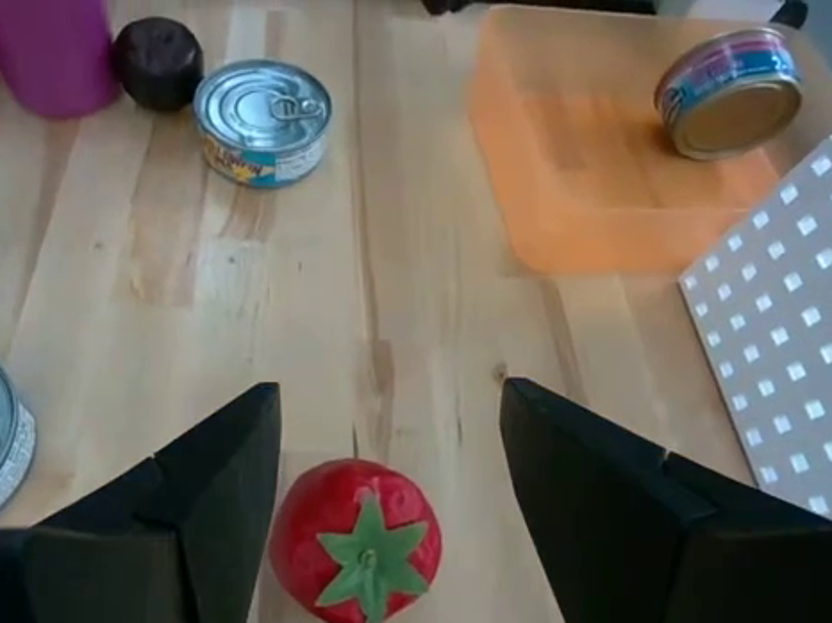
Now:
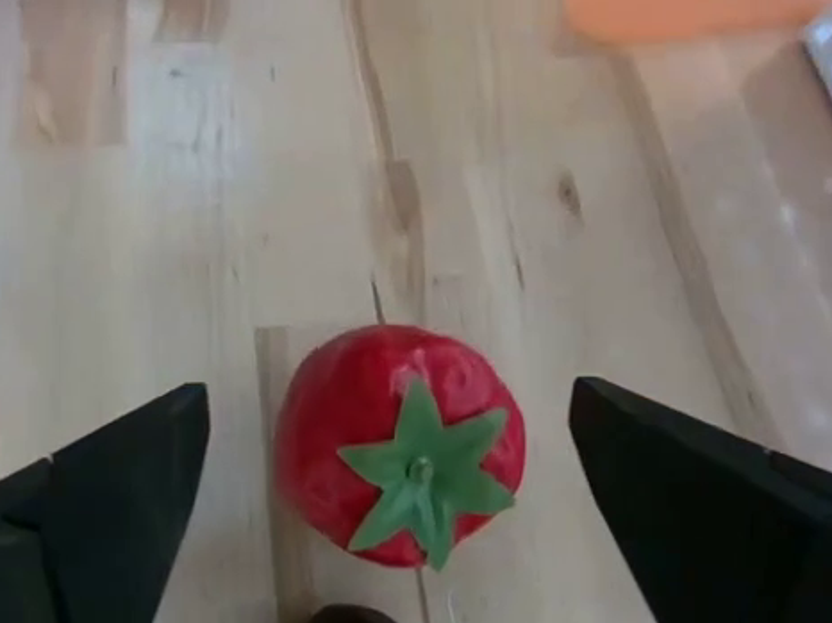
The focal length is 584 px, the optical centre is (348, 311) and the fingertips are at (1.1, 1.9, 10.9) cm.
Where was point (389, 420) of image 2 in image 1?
[351, 520]
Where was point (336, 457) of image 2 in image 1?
[315, 540]
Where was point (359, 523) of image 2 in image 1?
[325, 588]
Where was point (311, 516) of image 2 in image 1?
[293, 583]
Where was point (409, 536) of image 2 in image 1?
[356, 603]
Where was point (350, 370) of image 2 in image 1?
[329, 485]
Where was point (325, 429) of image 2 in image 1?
[310, 521]
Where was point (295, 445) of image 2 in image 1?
[289, 532]
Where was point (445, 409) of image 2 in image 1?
[388, 518]
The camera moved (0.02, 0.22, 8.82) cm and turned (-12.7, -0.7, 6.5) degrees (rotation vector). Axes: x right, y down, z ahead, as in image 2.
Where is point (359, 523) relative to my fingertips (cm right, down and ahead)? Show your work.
Same point in image 1: (325, 588)
Lens distortion: small
With the camera's turn undone = (325, 588) rotated by (12.7, 0.7, -6.5) degrees = (356, 443)
Shift in y = 443 - 523 = -80 px
Pixels from centre = 443 - 311 = 132 px
Depth = (focal length * move down - pixels from centre * move ahead) / shift = (584 * 0.22 - 132 * 8.82) / (-80) = (128.48 - 1164.24) / (-80) = -1035.76 / (-80) = 12.9 cm
Right of the camera = (x - centre x) * depth / focal length = (359 - 348) * 12.9 / 584 = 0.2 cm
Down from the camera = (y - centre y) * depth / focal length = (523 - 311) * 12.9 / 584 = 4.7 cm
From the fingertips = (right, down, depth) - fingertips = (0.2, 4.7, 12.9) - (1.1, 1.9, 10.9) = (-0.9, 2.8, 2.0) cm
Between the fingers? no
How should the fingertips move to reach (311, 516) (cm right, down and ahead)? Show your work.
Same point in image 1: (293, 583)
Lens distortion: small
With the camera's turn undone = (293, 583) rotated by (12.7, 0.7, -6.5) degrees = (326, 442)
Shift in y = 442 - 516 = -74 px
Pixels from centre = 442 - 311 = 131 px
Depth = (focal length * move down - pixels from centre * move ahead) / shift = (584 * 0.22 - 131 * 8.82) / (-74) = (128.48 - 1155.42) / (-74) = -1026.94 / (-74) = 13.9 cm
Right of the camera = (x - centre x) * depth / focal length = (311 - 348) * 13.9 / 584 = -0.9 cm
Down from the camera = (y - centre y) * depth / focal length = (516 - 311) * 13.9 / 584 = 4.9 cm
From the fingertips = (right, down, depth) - fingertips = (-0.9, 4.9, 13.9) - (1.1, 1.9, 10.9) = (-2.0, 3.0, 3.0) cm
Between the fingers? no
